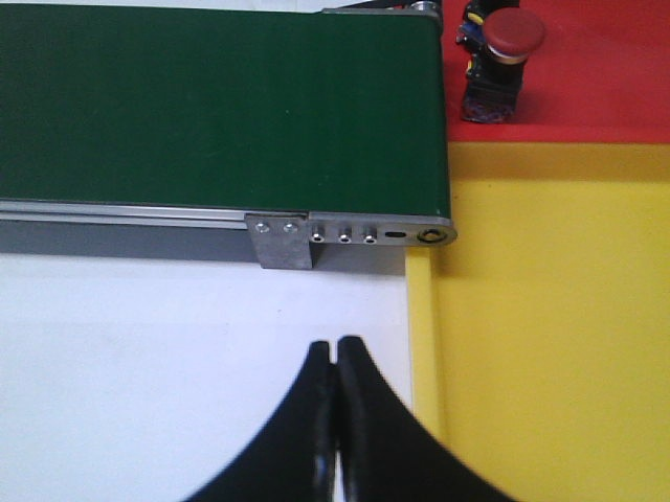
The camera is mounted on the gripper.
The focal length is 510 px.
Q: Need depth of the spot at pixel x=215, y=192 from the camera. Answer in a sentence.
A: Its depth is about 0.286 m.
Q: Looking at this photo, what's the depth of the spot at pixel x=446, y=158? Answer in a sentence.
A: The camera is 0.298 m from the spot at pixel x=446, y=158.
Q: Camera-to-spot at pixel x=369, y=280 range? Answer in a sentence.
A: The camera is 0.340 m from the spot at pixel x=369, y=280.
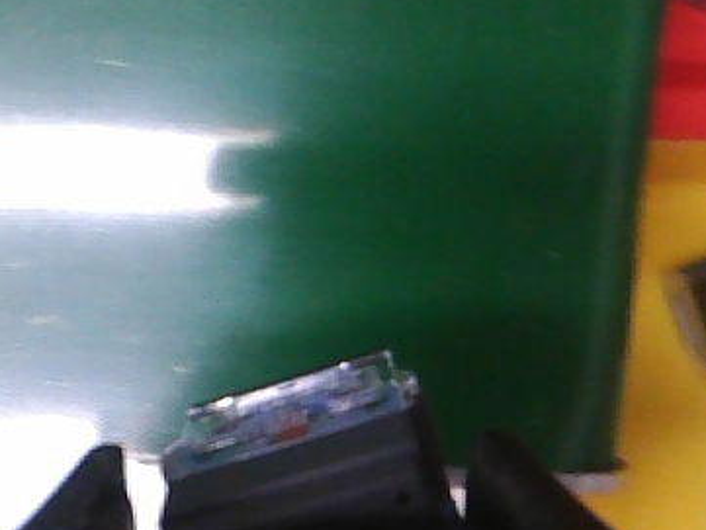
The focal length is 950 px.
Q: Need depth of the spot at pixel x=24, y=396 from the camera. Answer in a sentence.
A: Its depth is about 0.217 m.
Q: Looking at this photo, what's the depth of the spot at pixel x=294, y=415? Answer in a sentence.
A: The camera is 0.116 m from the spot at pixel x=294, y=415.
Q: Camera-to-spot at pixel x=685, y=448 range? Answer in a sentence.
A: The camera is 0.297 m from the spot at pixel x=685, y=448.
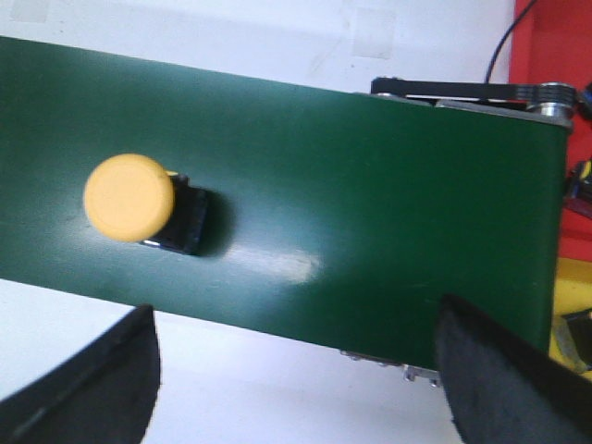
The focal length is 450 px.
Q: Need depth of the spot at pixel x=232, y=380 from the camera. Answer in a sentence.
A: Its depth is about 0.318 m.
Q: Looking at this photo, what's the depth of the spot at pixel x=79, y=77? Answer in a sentence.
A: The camera is 0.284 m from the spot at pixel x=79, y=77.
Q: Camera-to-spot at pixel x=52, y=127 range? Answer in a sentence.
A: The camera is 0.279 m from the spot at pixel x=52, y=127.
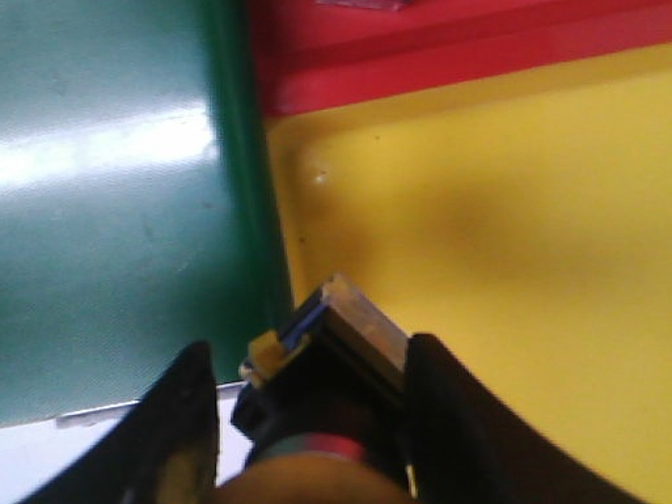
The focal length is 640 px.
Q: Need depth of the spot at pixel x=570, y=482 from the camera. Answer in a sentence.
A: Its depth is about 0.073 m.
Q: Looking at this photo, what's the depth of the spot at pixel x=173, y=448? Answer in a sentence.
A: The camera is 0.083 m from the spot at pixel x=173, y=448.
Q: Camera-to-spot at pixel x=38, y=56 range? Answer in a sentence.
A: The camera is 0.188 m from the spot at pixel x=38, y=56.
